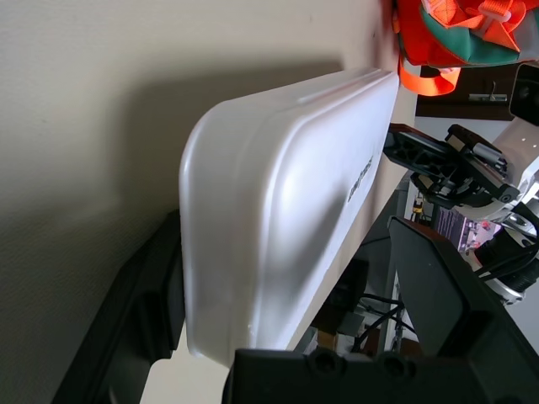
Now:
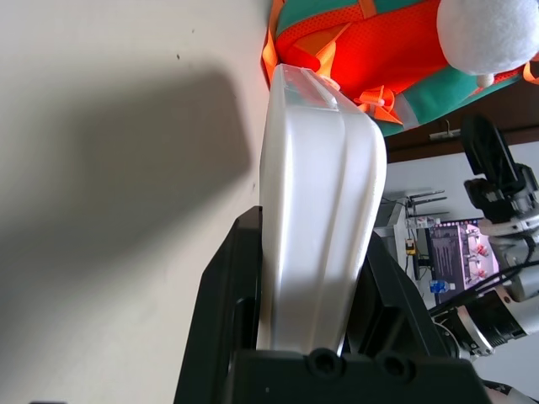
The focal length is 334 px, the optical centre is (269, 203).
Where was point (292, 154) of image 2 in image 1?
moved
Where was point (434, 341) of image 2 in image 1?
on the gripper
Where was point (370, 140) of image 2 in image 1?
moved
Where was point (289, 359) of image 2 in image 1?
on the gripper
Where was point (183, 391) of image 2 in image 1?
on the gripper
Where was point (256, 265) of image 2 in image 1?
on the gripper
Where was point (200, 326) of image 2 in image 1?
on the gripper
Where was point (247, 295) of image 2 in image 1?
on the gripper
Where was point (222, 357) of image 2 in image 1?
on the gripper
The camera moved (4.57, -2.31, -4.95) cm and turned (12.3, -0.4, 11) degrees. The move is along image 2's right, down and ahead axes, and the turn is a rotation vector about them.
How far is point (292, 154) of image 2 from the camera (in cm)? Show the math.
Match in image 1: it moved, so can't triangulate
Depth by eye ≈ 7.5 cm
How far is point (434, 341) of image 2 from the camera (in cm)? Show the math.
Match in image 1: it moves with the camera, so can't triangulate
Depth by eye ≈ 7.4 cm
